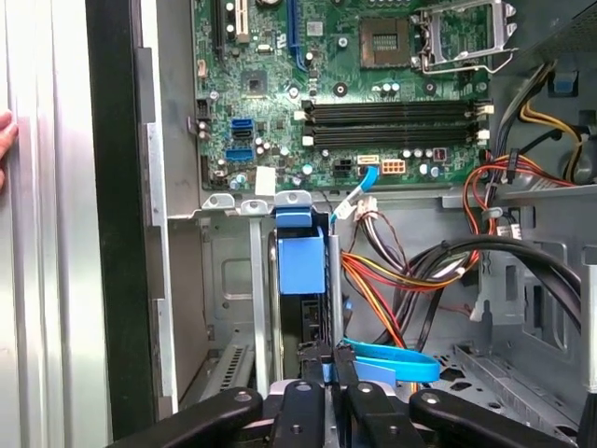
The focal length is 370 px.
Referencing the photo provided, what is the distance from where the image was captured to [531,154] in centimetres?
33.4

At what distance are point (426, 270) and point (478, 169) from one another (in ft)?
0.313

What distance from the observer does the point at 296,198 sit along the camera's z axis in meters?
0.176

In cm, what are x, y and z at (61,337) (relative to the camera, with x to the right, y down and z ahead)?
(-22.4, 10.3, 34.4)

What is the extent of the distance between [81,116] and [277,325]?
28.7 centimetres

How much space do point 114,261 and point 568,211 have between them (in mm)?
265

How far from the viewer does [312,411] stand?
96 millimetres

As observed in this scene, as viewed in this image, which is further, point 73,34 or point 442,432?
point 73,34

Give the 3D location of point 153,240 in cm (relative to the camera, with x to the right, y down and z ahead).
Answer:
(-6.5, 0.5, 16.6)

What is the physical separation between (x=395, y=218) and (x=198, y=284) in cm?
18.4

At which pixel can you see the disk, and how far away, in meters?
(300,257), 0.179 meters

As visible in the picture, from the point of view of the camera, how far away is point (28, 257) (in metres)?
0.340

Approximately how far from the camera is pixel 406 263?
27.8 cm

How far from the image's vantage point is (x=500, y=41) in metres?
0.294

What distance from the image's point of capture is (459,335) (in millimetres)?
344

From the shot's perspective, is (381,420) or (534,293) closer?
(381,420)

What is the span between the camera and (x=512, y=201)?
290mm
